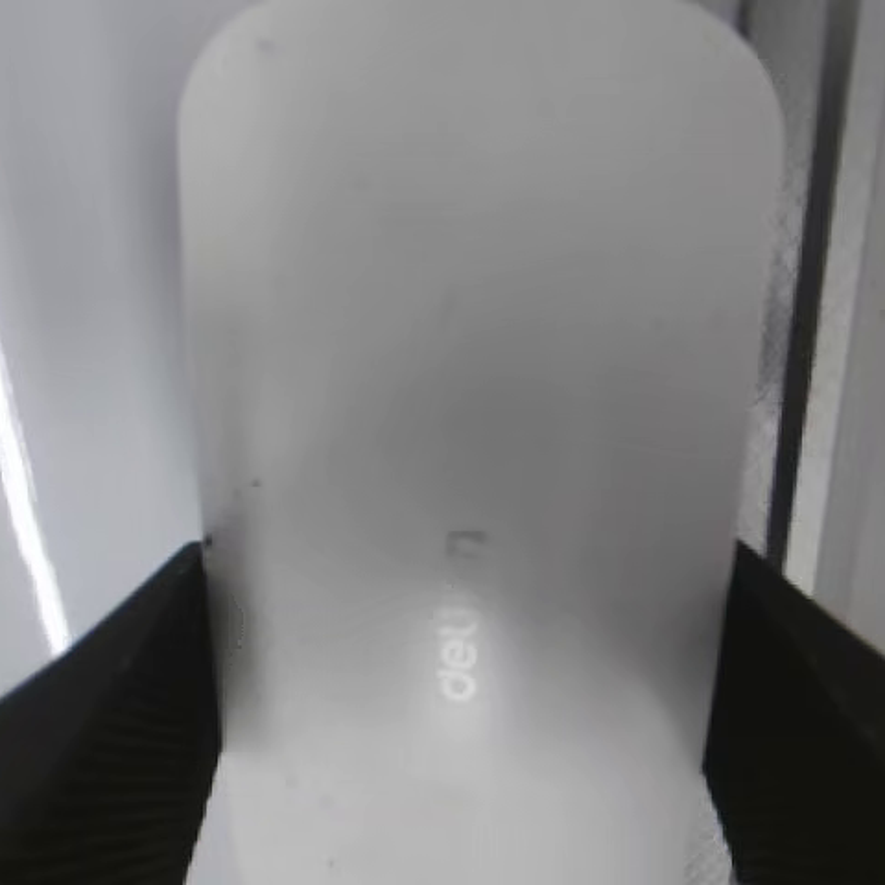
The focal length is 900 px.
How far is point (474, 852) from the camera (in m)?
0.112
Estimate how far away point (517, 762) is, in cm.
10.6
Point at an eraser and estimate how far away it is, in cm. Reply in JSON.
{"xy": [472, 424], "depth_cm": 9.2}
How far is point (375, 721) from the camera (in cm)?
10.4
